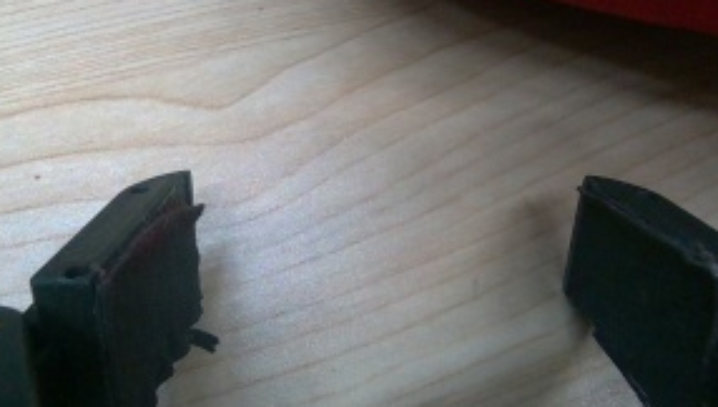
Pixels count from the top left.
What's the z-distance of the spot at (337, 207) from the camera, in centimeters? 13.3 cm
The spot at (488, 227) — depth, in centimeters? 13.5 cm
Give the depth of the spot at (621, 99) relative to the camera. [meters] 0.153 m
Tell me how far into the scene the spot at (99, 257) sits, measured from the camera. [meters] 0.067 m
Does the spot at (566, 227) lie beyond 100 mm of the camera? yes
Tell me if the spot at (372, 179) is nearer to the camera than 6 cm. no
